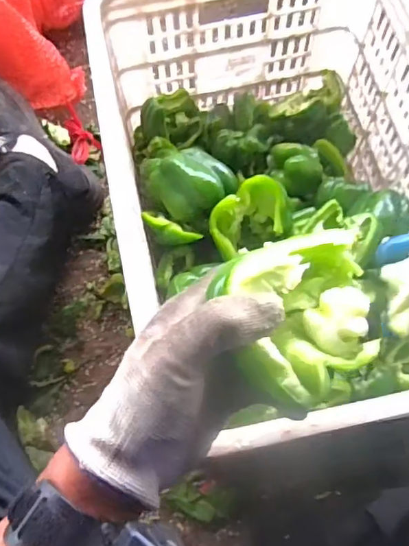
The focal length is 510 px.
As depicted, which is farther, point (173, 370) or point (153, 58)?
point (153, 58)

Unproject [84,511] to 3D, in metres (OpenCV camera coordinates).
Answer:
(-0.061, 0.121, 0.256)

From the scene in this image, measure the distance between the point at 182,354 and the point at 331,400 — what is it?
302 millimetres

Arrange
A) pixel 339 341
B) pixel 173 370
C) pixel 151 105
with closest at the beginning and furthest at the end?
1. pixel 173 370
2. pixel 339 341
3. pixel 151 105

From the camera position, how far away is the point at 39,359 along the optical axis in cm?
70.4

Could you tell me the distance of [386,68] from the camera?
63.1cm

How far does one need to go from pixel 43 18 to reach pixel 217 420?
803 mm

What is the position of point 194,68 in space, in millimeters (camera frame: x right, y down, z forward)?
(-14, -279, 707)

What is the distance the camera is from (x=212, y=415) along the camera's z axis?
310 millimetres

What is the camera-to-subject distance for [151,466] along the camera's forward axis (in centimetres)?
27.0

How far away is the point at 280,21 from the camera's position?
0.67 metres

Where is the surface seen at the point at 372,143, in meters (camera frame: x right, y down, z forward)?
(0.223, -0.173, 0.696)

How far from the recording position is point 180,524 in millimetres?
646

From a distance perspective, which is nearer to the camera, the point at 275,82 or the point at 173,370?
the point at 173,370

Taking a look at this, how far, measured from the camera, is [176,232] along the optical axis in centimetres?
60.9

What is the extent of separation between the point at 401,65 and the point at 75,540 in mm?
581

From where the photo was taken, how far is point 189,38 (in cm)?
65.9

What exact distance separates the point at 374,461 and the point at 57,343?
16.56 inches

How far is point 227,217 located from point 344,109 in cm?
30.4

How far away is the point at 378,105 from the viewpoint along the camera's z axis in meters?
0.66

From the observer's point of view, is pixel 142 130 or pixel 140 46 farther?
pixel 142 130

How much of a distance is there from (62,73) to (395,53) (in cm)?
47.7

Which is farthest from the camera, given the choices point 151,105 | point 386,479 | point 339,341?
point 151,105
